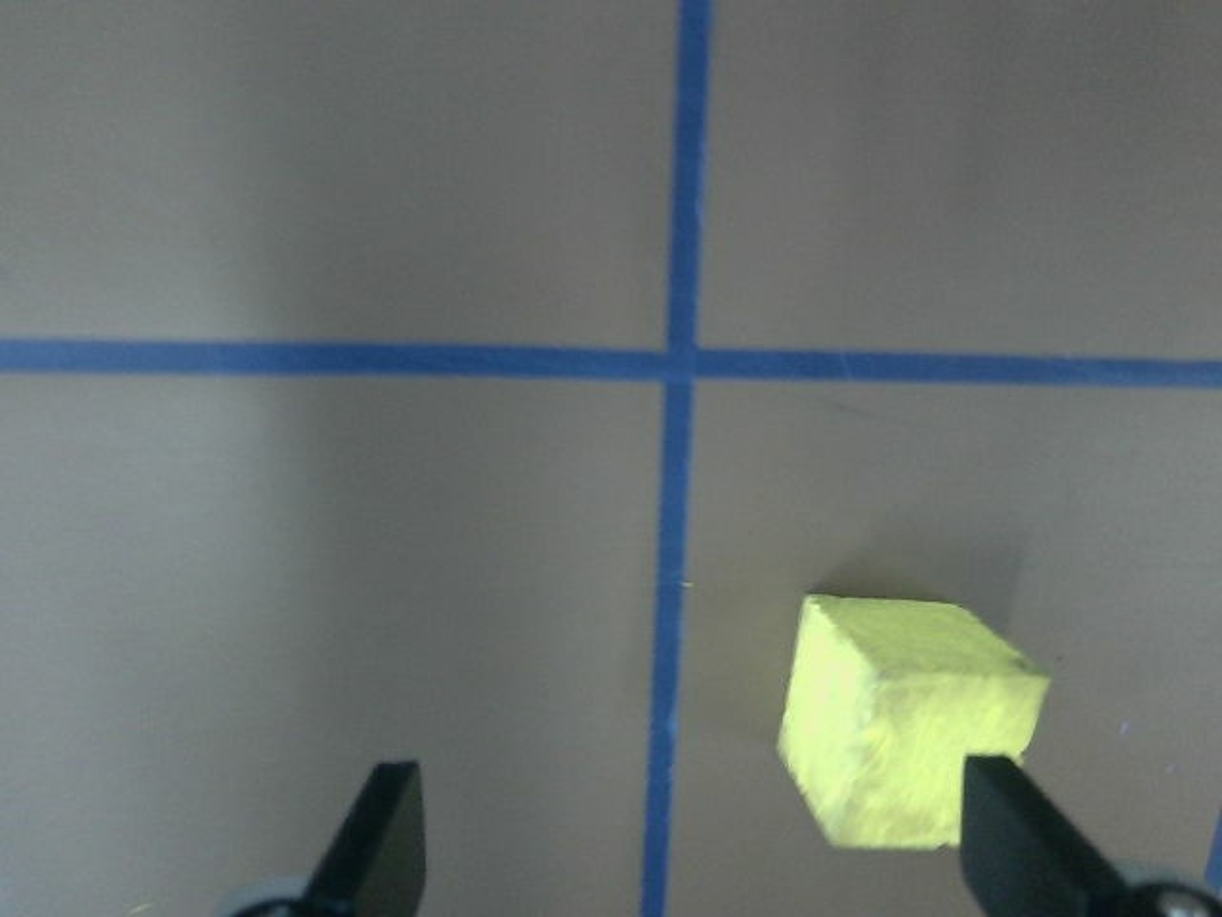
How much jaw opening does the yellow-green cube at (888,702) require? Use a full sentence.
The yellow-green cube at (888,702) measures 79 millimetres across.
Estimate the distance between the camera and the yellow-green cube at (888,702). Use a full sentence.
The distance from the camera to the yellow-green cube at (888,702) comes out to 261 millimetres.
